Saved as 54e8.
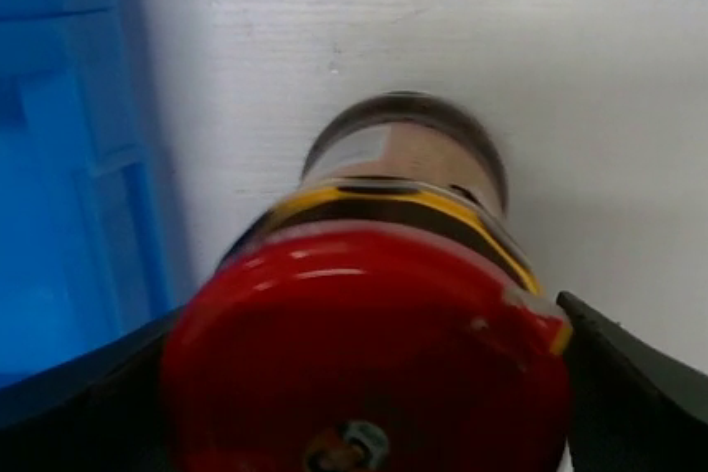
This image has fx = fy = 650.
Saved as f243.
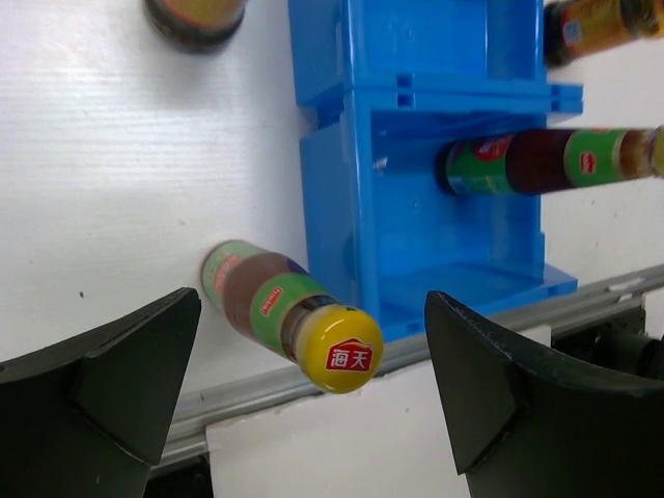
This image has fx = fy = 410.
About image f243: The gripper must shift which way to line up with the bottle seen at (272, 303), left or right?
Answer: left
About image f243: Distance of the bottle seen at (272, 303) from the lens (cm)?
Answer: 18 cm
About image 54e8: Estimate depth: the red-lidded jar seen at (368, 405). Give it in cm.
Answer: 10 cm
